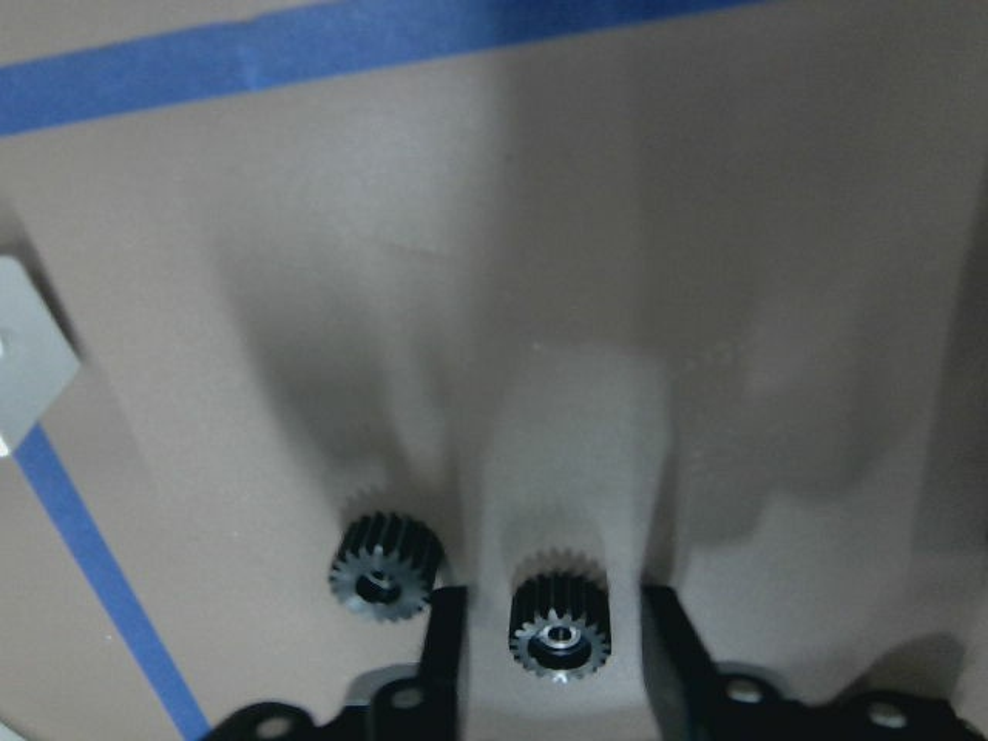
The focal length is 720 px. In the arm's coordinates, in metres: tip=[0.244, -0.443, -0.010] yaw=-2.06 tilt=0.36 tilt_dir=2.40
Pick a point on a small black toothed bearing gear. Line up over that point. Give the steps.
Small black toothed bearing gear: at (389, 556)
Going straight down, the gripper lands at: (553, 630)
Error right in the picture ≈ -0.033 m
Error up in the picture ≈ 0.028 m
Picture right, in the arm's axes = (cos(yaw), sin(yaw)) = (cos(-2.06), sin(-2.06)) = (-0.470, -0.883)
Picture up, in the arm's axes = (-sin(yaw), cos(yaw)) = (0.883, -0.470)
Move = error right · picture right + error up · picture up = -0.033 · (-0.470, -0.883) + 0.028 · (0.883, -0.470) = (0.040, 0.016) m
New position = tip + move = (0.244, -0.443) + (0.040, 0.016) = (0.284, -0.427) m
Length of the move = √(0.040² + 0.016²) = 0.043 m
Lined up before moving (within 0.02 m)? 0.043 ≥ 0.02, so no
